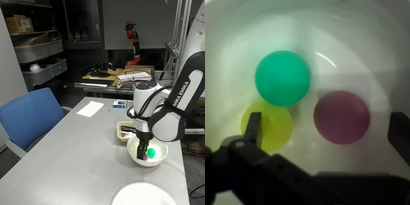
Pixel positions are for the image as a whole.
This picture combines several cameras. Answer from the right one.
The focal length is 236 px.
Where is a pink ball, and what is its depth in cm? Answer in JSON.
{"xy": [342, 117], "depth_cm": 18.6}
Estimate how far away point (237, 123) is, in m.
0.202
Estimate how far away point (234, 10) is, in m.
0.139
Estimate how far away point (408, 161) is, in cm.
13.5
